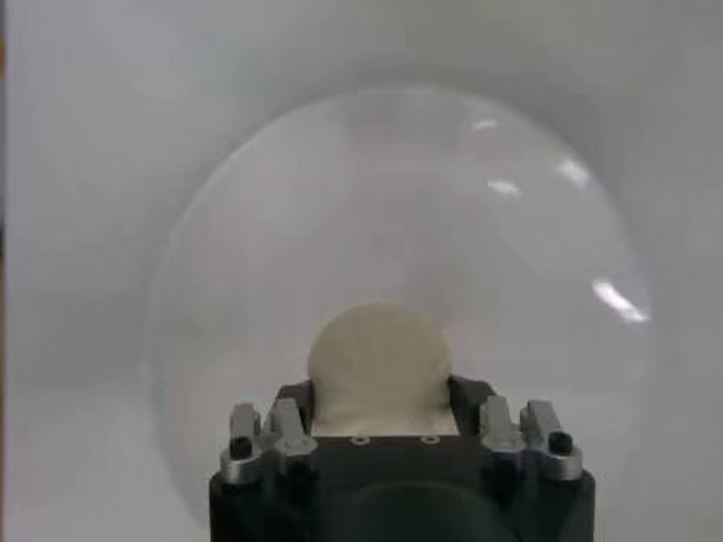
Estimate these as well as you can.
Q: Not the pixel distance, the real one: how far is point (184, 335) from point (217, 391)? Answer in a sentence.
A: I'd say 0.039 meters.
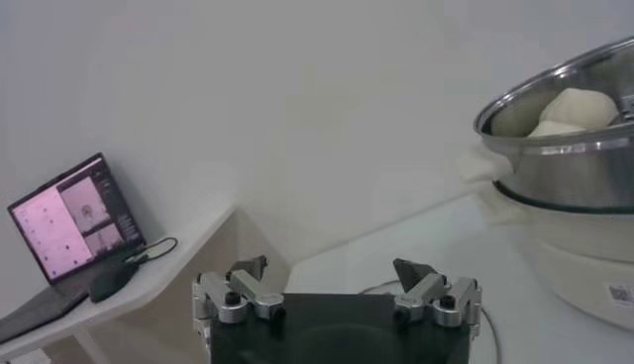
Q: Not the pixel distance, the real one: how far is point (43, 127) from point (242, 228)? Answer in a sentence.
A: I'd say 0.590 meters.
